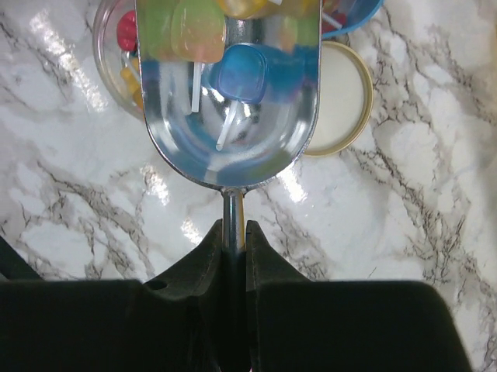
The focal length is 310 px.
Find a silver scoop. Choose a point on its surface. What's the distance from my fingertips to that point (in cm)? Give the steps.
Where the fingertips would meet: at (238, 228), depth ~ 14.9 cm
Silver scoop: at (269, 133), depth ~ 11.2 cm
Ahead = object depth - fingertip depth = 11.2 - 14.9 = -3.7 cm
Right of the fingertips ~ 1.3 cm
Down from the fingertips ~ -4.0 cm
Total distance = sqrt(ahead**2 + right**2 + down**2) = sqrt((-3.7)**2 + 1.3**2 + (-4.0)**2) = 5.6 cm
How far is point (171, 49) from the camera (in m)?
0.10
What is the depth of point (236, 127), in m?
0.11
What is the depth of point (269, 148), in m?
0.11
